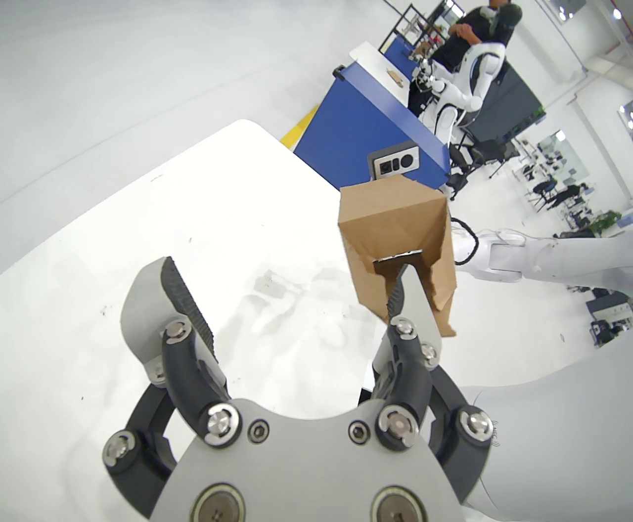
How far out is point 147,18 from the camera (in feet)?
5.60

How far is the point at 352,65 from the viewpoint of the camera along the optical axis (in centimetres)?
99.9

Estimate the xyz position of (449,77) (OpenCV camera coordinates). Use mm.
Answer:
(1219, -1631, 1919)

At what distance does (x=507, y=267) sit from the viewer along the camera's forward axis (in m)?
0.49

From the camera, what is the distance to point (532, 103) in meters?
3.65

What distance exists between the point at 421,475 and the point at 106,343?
15.99 inches

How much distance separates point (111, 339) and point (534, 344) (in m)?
4.09

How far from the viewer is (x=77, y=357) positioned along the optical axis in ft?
0.95

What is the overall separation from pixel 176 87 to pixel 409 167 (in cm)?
194.0

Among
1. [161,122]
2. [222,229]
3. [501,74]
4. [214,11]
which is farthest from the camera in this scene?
[214,11]

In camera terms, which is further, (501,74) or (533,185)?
(533,185)

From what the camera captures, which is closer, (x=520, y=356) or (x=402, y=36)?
(x=402, y=36)

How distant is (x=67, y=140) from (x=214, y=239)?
1.27 metres

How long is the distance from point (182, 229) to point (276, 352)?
28.7 cm

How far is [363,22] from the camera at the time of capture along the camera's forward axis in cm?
428.8

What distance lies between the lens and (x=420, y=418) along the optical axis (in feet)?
0.21

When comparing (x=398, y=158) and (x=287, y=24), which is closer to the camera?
(x=398, y=158)

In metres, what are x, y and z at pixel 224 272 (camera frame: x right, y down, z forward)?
(-0.156, 0.010, 0.444)

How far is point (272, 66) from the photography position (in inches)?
89.48

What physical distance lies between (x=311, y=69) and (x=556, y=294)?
5425 millimetres

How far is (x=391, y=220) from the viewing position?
0.18 meters

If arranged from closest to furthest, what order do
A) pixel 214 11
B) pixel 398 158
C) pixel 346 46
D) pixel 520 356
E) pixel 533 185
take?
pixel 398 158
pixel 214 11
pixel 520 356
pixel 346 46
pixel 533 185

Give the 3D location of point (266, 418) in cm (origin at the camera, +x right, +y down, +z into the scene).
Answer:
(-1.1, 4.0, 6.1)
